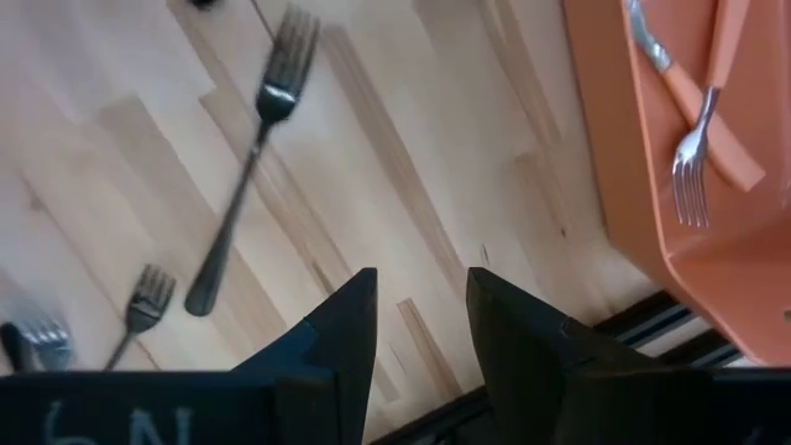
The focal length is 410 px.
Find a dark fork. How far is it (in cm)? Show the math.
Pixel: (155, 286)
Opposite edges: (125, 316), (152, 326)
Apparent size = √((152 - 125)² + (326 - 316)²) = 29 px
Physical size ≈ 1.9 cm
Distance = focal length · physical size / apparent size = 410 · 1.9 / 29 = 26.9 cm
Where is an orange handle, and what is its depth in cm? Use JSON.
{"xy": [718, 68], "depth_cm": 26.5}
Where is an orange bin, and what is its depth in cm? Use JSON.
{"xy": [721, 265], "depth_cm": 27.3}
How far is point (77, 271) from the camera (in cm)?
26.2
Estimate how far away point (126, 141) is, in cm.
24.8
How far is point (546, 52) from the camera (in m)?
0.263
